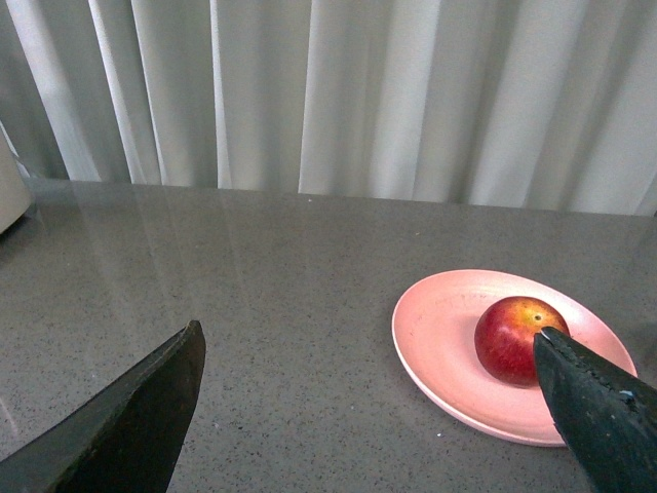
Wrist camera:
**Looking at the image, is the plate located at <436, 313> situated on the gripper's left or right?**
right

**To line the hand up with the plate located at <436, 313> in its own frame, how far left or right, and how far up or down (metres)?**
right 0.12 m, down 0.22 m

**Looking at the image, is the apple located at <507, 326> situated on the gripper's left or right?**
right

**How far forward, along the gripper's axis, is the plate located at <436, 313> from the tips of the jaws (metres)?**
0.29 m

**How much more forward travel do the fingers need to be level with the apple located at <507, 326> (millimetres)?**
202 mm

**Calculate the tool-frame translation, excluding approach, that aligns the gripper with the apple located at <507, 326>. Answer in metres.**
right 0.15 m, down 0.17 m

